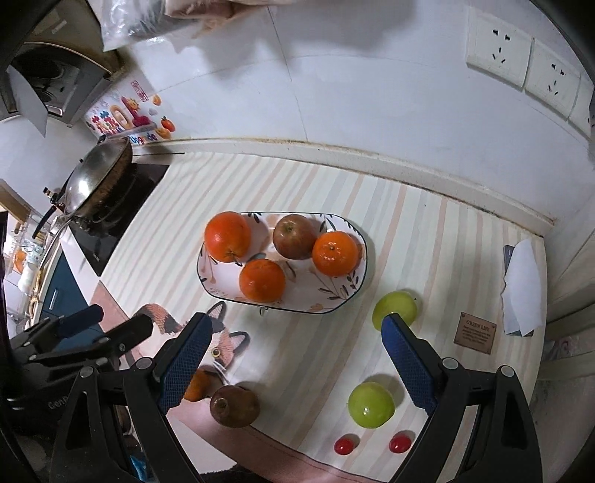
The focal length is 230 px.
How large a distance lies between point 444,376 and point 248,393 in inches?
10.44

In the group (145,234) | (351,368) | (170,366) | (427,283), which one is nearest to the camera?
(170,366)

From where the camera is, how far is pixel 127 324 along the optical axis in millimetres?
118

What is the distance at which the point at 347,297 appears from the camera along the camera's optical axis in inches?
11.44

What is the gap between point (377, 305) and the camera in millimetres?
270

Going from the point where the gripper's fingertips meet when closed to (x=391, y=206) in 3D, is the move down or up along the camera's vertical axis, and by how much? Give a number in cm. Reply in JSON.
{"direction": "up", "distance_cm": 11.6}

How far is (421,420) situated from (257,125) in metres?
0.60

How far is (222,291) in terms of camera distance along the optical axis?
343 mm

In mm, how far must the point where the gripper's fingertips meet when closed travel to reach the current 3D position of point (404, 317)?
175

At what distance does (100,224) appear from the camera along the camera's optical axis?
57.1 cm

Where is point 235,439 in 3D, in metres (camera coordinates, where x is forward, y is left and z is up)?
(0.247, 0.090, -0.277)

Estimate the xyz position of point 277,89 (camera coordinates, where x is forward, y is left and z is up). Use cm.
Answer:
(32.6, 3.2, 28.5)

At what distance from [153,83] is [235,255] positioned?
50.8 centimetres

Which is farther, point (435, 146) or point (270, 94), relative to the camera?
point (270, 94)

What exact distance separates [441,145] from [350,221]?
0.674 feet

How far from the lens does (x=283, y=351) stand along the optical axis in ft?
0.99

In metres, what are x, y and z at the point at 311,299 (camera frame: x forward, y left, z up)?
(0.315, -0.021, -0.066)

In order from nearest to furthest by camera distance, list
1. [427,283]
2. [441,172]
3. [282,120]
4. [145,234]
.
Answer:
[427,283]
[441,172]
[282,120]
[145,234]

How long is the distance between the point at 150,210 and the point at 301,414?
1.915ft

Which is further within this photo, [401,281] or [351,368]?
[401,281]

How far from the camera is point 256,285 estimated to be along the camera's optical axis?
0.29 metres

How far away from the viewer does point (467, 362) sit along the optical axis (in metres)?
0.23

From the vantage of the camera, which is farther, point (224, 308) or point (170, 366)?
point (224, 308)

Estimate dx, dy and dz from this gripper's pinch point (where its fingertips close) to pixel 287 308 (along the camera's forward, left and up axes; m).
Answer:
(0.173, 0.013, -0.038)

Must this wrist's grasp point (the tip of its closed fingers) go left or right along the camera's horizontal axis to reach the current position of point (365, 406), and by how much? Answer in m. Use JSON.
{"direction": "right", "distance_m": 0.077}

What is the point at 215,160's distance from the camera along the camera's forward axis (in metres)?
0.54

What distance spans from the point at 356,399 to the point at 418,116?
391 mm
